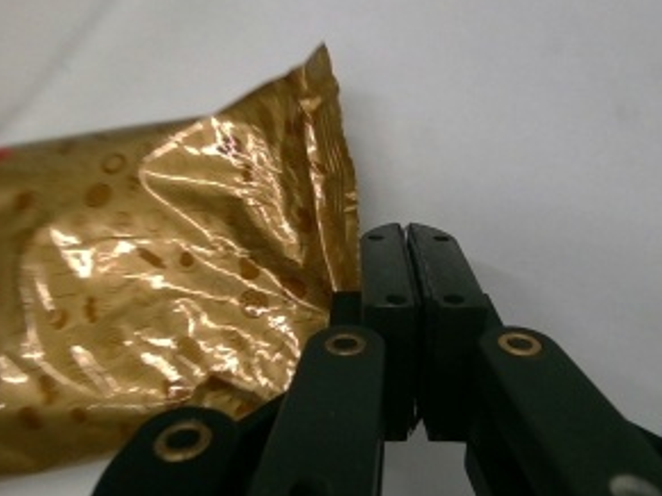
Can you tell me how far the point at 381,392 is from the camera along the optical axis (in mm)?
62

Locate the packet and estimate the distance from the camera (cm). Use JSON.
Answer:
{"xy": [110, 306], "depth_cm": 10.9}

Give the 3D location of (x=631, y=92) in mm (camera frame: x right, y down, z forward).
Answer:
(89, -46, 140)

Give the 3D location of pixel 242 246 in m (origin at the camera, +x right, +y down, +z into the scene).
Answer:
(-0.020, 0.000, 0.112)

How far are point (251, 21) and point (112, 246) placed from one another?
0.104 meters

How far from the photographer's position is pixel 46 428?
0.345 feet

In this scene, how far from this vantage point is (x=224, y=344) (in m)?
0.106

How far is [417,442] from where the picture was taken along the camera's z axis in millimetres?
108

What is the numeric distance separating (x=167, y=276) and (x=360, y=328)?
53 millimetres

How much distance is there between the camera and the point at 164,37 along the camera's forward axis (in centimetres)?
17.8

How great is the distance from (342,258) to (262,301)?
0.020m

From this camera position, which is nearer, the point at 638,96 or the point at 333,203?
the point at 333,203

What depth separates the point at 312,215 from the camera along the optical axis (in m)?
0.117

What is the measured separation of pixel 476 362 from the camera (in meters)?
0.071

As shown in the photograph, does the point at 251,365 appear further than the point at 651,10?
No

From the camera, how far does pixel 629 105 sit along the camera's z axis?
138mm

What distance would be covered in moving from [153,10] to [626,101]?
0.541 feet
